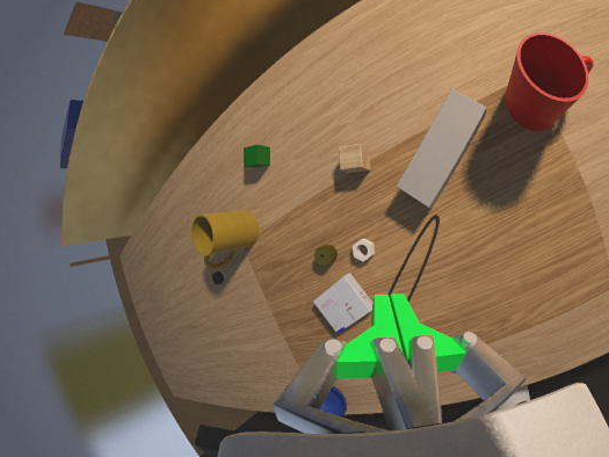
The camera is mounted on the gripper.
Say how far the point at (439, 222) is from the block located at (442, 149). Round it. 9 centimetres.
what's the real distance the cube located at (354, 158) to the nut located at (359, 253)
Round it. 13 centimetres.
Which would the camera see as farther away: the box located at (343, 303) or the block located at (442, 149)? The box.
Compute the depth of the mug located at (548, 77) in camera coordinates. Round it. 18 centimetres.
